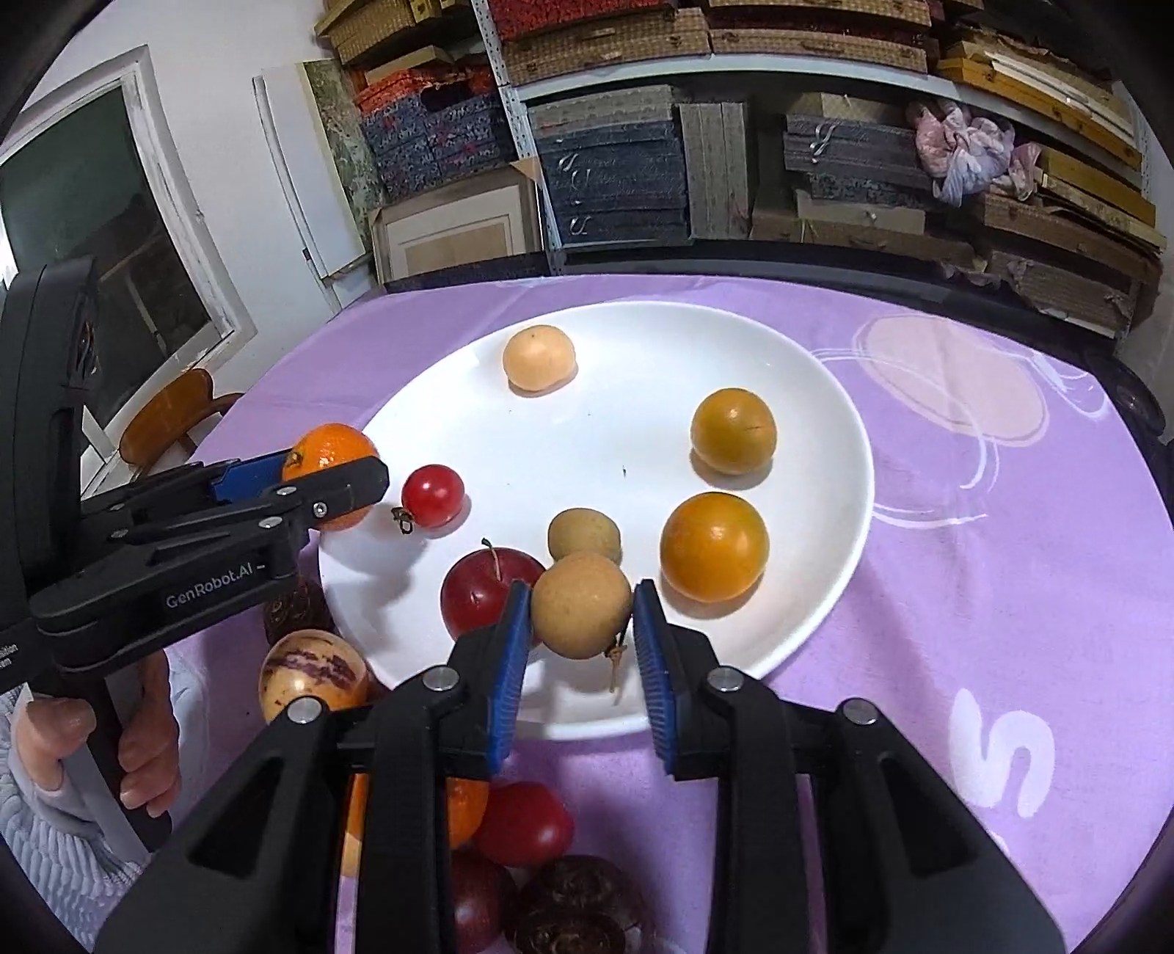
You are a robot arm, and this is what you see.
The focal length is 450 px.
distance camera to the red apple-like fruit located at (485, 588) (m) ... 0.141
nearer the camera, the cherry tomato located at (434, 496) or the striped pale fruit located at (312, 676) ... striped pale fruit
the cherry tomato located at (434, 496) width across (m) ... 0.030
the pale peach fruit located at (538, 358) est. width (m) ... 0.046
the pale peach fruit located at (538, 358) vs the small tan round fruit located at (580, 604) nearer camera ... small tan round fruit
